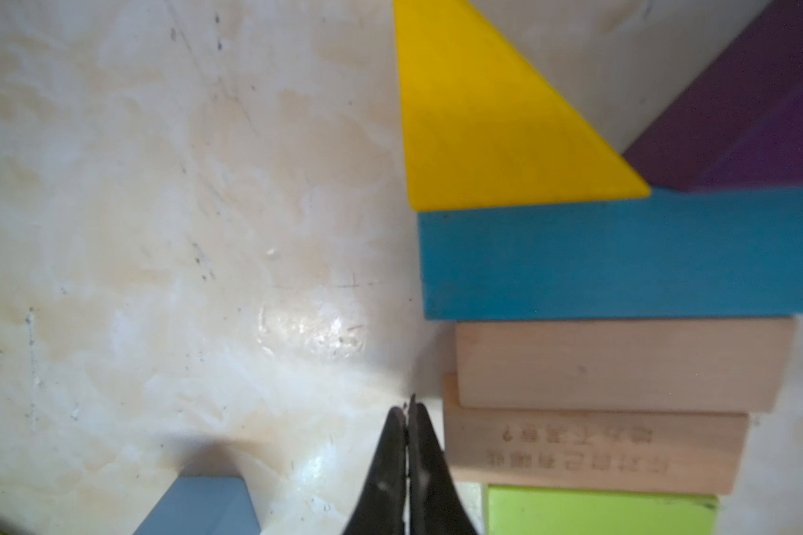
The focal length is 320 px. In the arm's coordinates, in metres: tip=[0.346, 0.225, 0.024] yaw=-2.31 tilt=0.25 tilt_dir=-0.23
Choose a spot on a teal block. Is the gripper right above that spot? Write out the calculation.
Teal block: pixel (672, 254)
Spot straight below the gripper: (413, 399)
Offset right in the image: about 0.058 m
Offset up in the image: about 0.055 m
Image right, in the arm's axes = (cos(yaw), sin(yaw)) = (cos(-2.31), sin(-2.31)) = (-0.674, -0.739)
Image up, in the arm's axes = (-sin(yaw), cos(yaw)) = (0.739, -0.674)
Move = offset right * image right + offset up * image up = 0.058 * (-0.674, -0.739) + 0.055 * (0.739, -0.674) = (0.002, -0.080) m
Goal = tip + move = (0.346, 0.225) + (0.002, -0.080) = (0.348, 0.145) m
Length of the move = sqrt(0.002^2 + (-0.080)^2) = 0.080 m
Lined up (within 0.02 m)? 0.080 >= 0.02, so no
